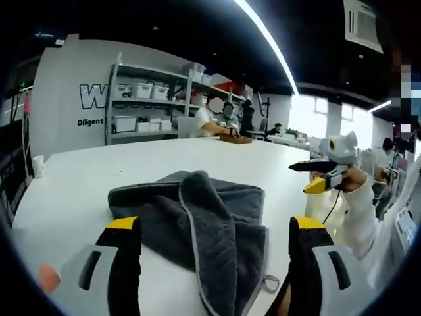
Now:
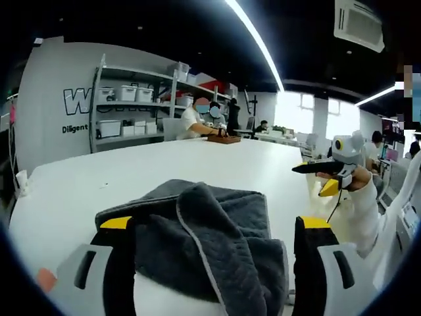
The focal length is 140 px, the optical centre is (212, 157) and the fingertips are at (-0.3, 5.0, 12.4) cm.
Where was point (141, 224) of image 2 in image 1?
[148, 204]
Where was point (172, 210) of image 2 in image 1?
[175, 194]
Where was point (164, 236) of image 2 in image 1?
[165, 212]
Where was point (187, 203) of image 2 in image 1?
[187, 186]
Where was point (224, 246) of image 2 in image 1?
[213, 224]
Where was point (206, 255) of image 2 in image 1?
[196, 228]
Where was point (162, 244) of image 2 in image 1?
[162, 219]
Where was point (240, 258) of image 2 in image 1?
[224, 234]
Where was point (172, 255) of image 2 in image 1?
[169, 226]
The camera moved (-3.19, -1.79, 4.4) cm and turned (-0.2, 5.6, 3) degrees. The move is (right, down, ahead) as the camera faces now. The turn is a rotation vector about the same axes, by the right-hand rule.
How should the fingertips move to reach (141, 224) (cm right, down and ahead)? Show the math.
Match in image 1: (148, 204)
Lens distortion: too large to triangulate
Estimated depth ≈ 22.3 cm
Right of the camera ≈ -13.9 cm
Down from the camera ≈ 13.1 cm
From the fingertips = (right, down, depth) − fingertips = (-13.9, 13.1, 22.3) − (-0.3, 5.0, 12.4) = (-13.6, 8.1, 9.9) cm
Would closing now pinch that exact spot? no
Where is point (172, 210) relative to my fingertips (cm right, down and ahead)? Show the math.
Match in image 1: (175, 194)
Lens distortion: too large to triangulate
Estimated depth ≈ 26.7 cm
Right of the camera ≈ -8.5 cm
Down from the camera ≈ 11.0 cm
From the fingertips = (right, down, depth) − fingertips = (-8.5, 11.0, 26.7) − (-0.3, 5.0, 12.4) = (-8.2, 6.0, 14.3) cm
Would closing now pinch that exact spot? no
